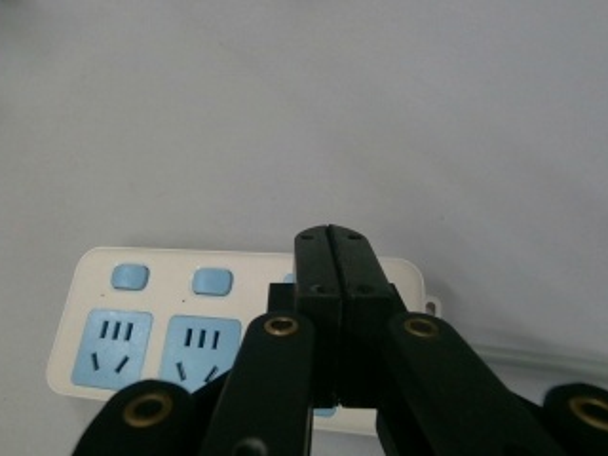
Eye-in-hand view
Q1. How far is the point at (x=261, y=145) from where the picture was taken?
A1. Maybe 24.3 cm.

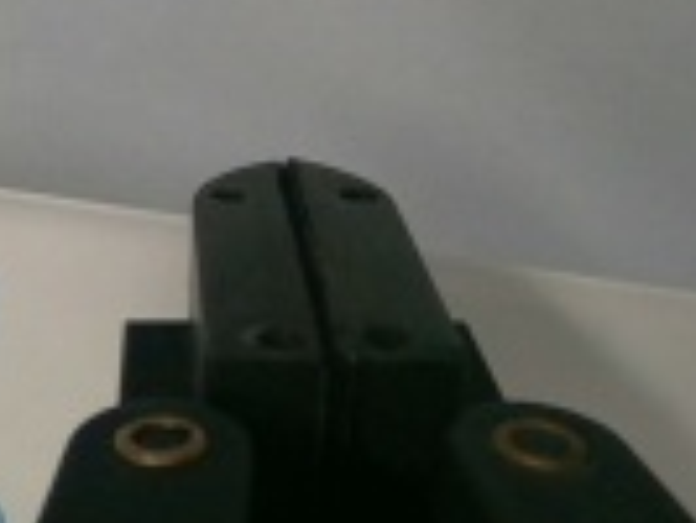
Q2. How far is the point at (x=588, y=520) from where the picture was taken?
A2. Maybe 6.7 cm.

